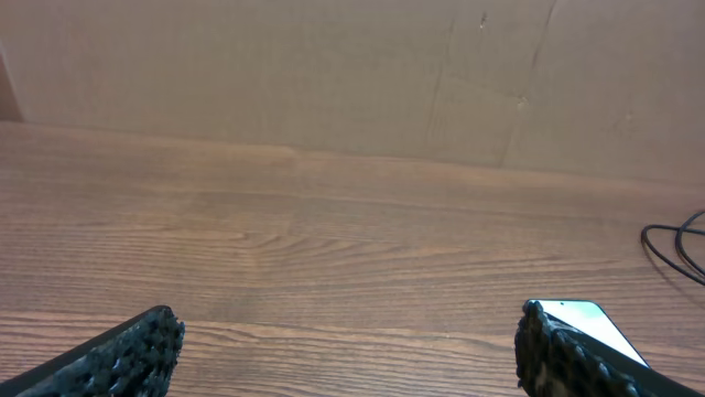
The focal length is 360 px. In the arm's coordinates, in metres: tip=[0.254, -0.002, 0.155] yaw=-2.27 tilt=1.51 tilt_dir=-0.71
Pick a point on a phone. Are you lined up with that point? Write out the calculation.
Phone: at (581, 313)
Spot straight below the gripper: below the picture
Gap right in the picture ≈ 0.234 m
Gap up in the picture ≈ 0.168 m
Picture right, in the arm's axes = (cos(yaw), sin(yaw)) = (cos(-2.27), sin(-2.27)) = (-0.644, -0.765)
Picture up, in the arm's axes = (-sin(yaw), cos(yaw)) = (0.765, -0.644)
Move = gap right · picture right + gap up · picture up = 0.234 · (-0.644, -0.765) + 0.168 · (0.765, -0.644) = (-0.022, -0.287) m
Goal = tip + move = (0.254, -0.002) + (-0.022, -0.287) = (0.232, -0.289) m
Length of the move = √((-0.022)² + (-0.287)²) = 0.288 m
Lined up (within 0.02 m)? 0.288 ≥ 0.02, so no
